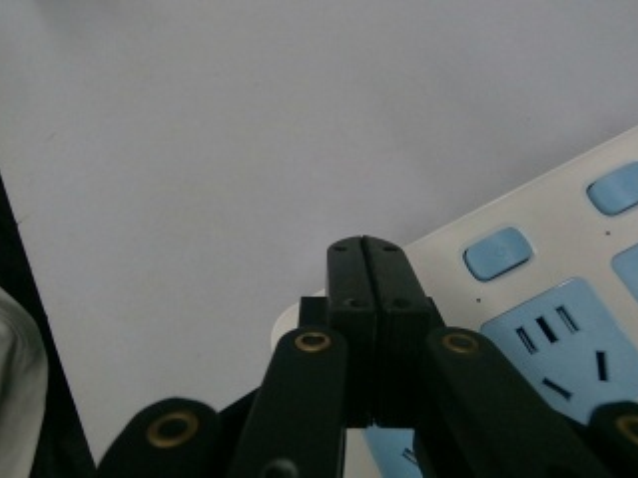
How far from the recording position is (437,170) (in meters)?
0.171

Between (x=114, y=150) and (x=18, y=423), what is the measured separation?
0.650ft

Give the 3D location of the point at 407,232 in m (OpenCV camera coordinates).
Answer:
(0.034, -0.003, 0.166)

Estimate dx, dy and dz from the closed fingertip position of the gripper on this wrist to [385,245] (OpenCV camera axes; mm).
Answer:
(8, -5, -10)

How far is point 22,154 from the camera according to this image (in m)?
0.217

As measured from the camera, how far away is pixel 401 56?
0.190m

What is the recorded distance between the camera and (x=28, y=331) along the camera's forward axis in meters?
0.296

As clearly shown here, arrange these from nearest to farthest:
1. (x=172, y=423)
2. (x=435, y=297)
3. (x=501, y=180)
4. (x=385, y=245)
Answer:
(x=172, y=423) < (x=385, y=245) < (x=435, y=297) < (x=501, y=180)

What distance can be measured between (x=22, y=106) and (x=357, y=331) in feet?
0.784

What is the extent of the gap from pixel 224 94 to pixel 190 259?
0.080 meters

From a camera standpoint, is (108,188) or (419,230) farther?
(108,188)

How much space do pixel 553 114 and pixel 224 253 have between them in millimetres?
141

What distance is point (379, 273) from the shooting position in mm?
85

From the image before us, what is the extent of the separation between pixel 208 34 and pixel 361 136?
10.0 centimetres

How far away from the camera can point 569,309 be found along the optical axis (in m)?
0.120

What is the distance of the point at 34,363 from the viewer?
0.291 metres

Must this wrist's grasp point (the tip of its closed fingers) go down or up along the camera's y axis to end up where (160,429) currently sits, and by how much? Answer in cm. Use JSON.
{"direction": "down", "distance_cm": 1.8}

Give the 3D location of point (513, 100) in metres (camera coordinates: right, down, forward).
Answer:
(0.078, -0.055, 0.173)

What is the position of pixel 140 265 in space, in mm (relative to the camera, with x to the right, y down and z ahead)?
(-76, 12, 185)

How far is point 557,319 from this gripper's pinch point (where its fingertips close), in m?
0.061

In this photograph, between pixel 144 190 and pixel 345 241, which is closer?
pixel 345 241

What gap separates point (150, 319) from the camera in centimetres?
17.6

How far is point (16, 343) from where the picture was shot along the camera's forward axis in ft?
0.927

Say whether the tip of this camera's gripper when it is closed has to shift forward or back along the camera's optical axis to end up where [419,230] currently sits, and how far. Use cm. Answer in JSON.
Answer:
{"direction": "forward", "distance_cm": 5.3}

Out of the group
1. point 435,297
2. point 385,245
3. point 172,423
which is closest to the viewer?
point 172,423

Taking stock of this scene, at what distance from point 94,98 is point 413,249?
18.1 centimetres
